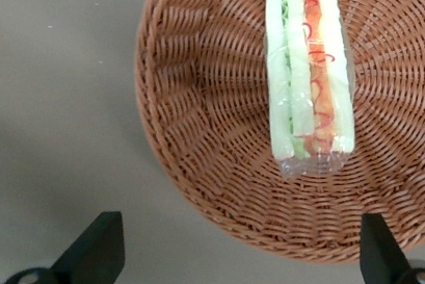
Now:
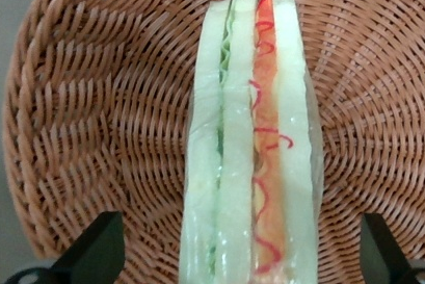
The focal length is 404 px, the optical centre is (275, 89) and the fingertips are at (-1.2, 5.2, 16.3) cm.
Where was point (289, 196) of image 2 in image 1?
[334, 86]
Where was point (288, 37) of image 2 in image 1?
out of view
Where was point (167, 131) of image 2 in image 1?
[239, 72]
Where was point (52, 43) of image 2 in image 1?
[167, 8]
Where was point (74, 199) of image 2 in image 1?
[177, 120]
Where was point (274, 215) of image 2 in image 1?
[326, 97]
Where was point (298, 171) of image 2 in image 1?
[339, 73]
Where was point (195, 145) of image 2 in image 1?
[272, 62]
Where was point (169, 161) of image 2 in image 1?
[241, 94]
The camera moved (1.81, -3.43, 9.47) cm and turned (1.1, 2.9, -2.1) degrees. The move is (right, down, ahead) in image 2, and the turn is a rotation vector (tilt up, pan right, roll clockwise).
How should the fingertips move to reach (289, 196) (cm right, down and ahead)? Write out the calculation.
In image 1: (334, 86)
Lens distortion: small
Without the rotation = (334, 86) rotated by (-1.1, -2.9, 2.1) degrees = (313, 96)
Shift in y = 96 - 196 = -100 px
Pixels from centre = 96 - 89 = 7 px
Depth = (focal length * move down - pixels from centre * move ahead) / shift = (404 * (-3.43) - 7 * 9.47) / (-100) = (-1385.72 - 66.29) / (-100) = -1452.01 / (-100) = 14.5 cm
Right of the camera = (x - centre x) * depth / focal length = (289 - 275) * 14.5 / 404 = 0.5 cm
Down from the camera = (y - centre y) * depth / focal length = (196 - 89) * 14.5 / 404 = 3.8 cm
From the fingertips = (right, down, depth) - fingertips = (0.5, 3.8, 14.5) - (-1.2, 5.2, 16.3) = (1.7, -1.4, -1.8) cm
Between the fingers? maybe
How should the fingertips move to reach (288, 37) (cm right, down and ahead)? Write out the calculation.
In image 1: out of view, so can't triangulate
Estimated depth: about 18.1 cm
Right of the camera = (x - centre x) * depth / focal length = (288 - 275) * 18.1 / 404 = 0.6 cm
Down from the camera = (y - centre y) * depth / focal length = (37 - 89) * 18.1 / 404 = -2.3 cm
From the fingertips = (right, down, depth) - fingertips = (0.6, -2.3, 18.1) - (-1.2, 5.2, 16.3) = (1.8, -7.5, 1.8) cm
Between the fingers? no
